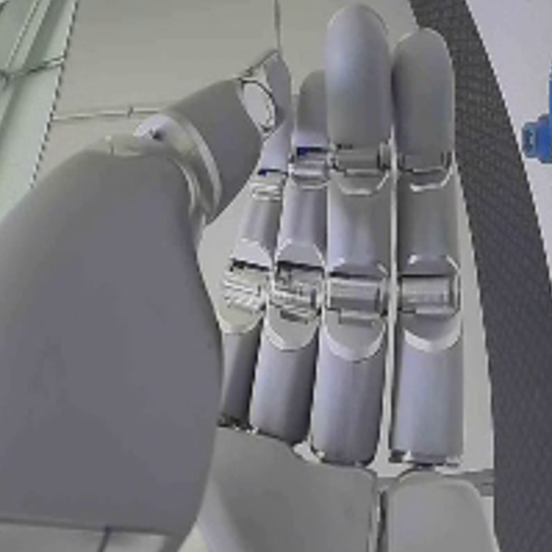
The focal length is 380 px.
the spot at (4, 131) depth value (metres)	1.5
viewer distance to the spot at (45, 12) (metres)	1.7
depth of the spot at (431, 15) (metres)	0.3
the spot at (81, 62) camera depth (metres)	1.3
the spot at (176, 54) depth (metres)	1.3
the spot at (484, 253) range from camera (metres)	0.3
